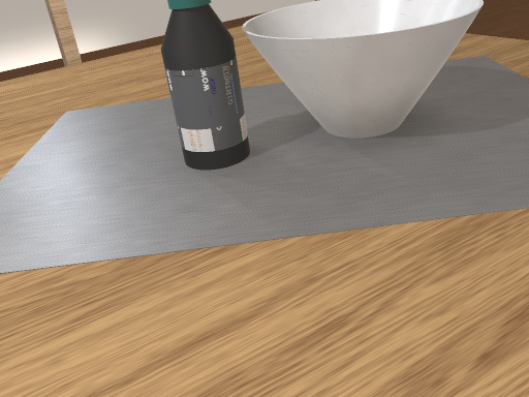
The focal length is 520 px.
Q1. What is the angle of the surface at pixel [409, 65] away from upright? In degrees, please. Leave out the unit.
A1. 32

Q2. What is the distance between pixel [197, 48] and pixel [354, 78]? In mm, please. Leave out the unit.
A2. 109

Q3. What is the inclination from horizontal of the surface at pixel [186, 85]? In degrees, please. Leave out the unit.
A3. 90

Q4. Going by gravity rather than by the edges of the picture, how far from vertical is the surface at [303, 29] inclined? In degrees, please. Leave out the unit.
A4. 31

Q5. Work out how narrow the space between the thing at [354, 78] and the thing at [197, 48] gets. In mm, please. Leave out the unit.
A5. 10

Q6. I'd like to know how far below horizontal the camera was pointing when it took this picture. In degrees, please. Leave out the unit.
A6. 28

